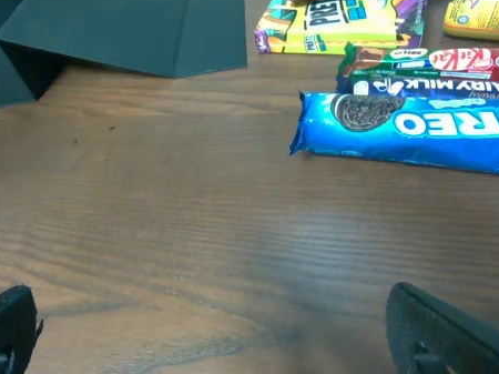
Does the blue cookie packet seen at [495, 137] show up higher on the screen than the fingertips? Yes.
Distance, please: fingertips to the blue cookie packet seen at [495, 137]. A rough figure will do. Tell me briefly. Close to 22cm.
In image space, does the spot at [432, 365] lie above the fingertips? No.
